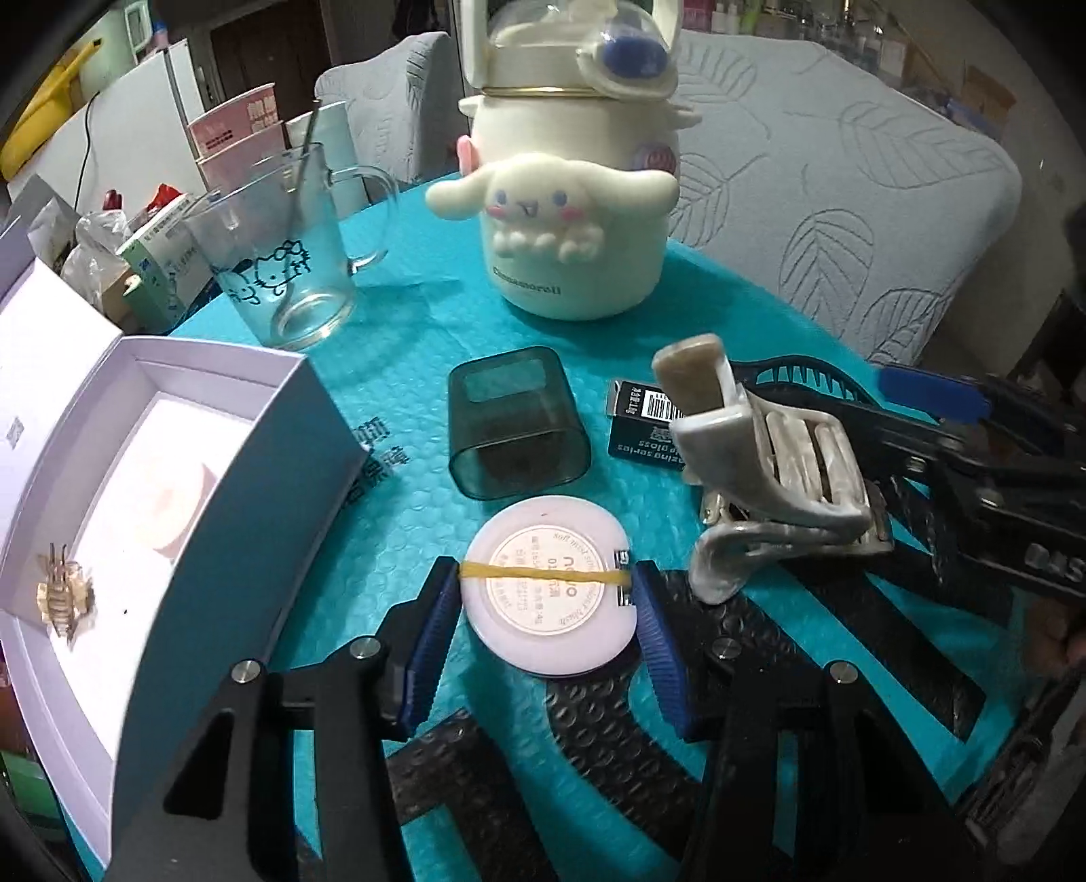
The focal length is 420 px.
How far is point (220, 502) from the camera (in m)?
0.096
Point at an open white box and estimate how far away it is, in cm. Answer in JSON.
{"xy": [224, 488], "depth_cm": 9.7}
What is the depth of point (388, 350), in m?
0.205
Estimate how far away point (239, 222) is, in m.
0.133
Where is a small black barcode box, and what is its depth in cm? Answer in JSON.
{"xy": [638, 420], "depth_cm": 14.2}
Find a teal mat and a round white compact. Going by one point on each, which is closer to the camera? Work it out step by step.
Teal mat: at (407, 326), depth: about 21.5 cm
Round white compact: at (550, 543), depth: about 12.0 cm
Depths: 12.0 < 21.5
Answer: round white compact
